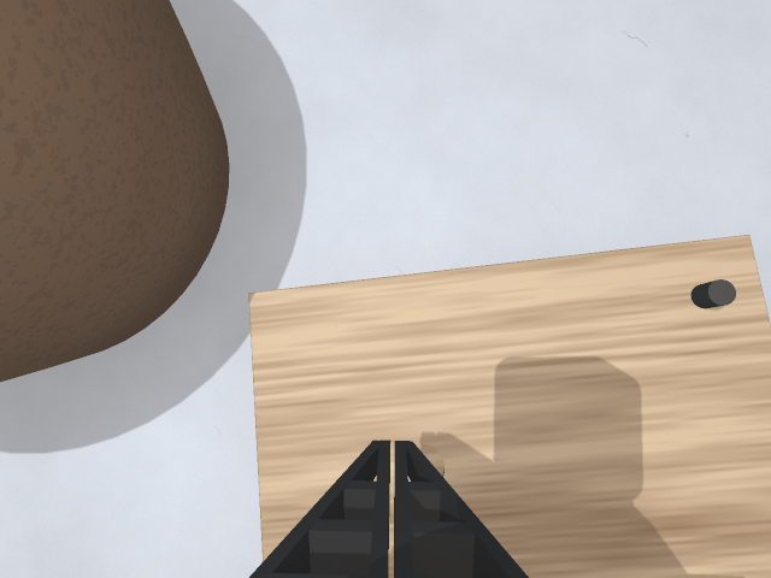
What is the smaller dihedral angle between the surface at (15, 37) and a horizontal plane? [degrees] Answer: 87
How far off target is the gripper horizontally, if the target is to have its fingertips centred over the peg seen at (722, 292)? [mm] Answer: 116
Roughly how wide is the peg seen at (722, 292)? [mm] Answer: 9
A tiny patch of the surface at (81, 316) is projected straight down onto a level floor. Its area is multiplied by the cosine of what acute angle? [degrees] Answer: 80
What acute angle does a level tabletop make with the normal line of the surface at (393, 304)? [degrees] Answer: 90
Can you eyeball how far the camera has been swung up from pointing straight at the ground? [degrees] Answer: 10
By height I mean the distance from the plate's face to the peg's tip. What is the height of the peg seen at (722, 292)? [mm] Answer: 10
